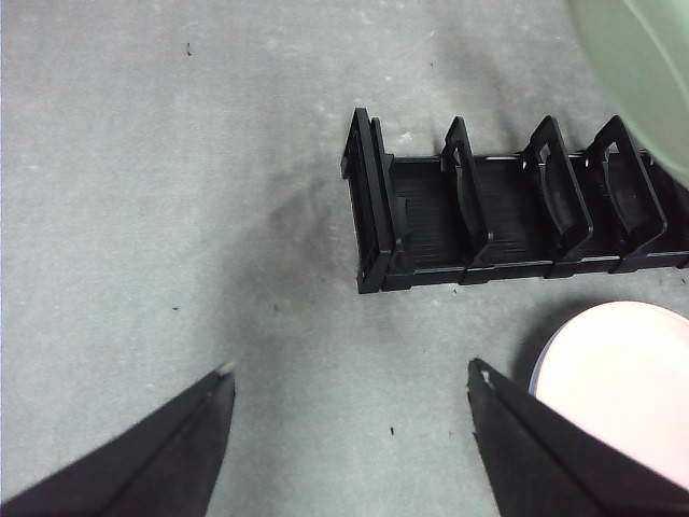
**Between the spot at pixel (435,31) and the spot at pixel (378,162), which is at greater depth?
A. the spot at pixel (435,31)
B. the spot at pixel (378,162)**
A

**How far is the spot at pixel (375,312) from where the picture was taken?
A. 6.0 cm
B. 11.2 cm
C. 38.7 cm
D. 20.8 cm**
C

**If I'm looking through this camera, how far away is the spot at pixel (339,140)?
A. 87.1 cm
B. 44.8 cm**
B

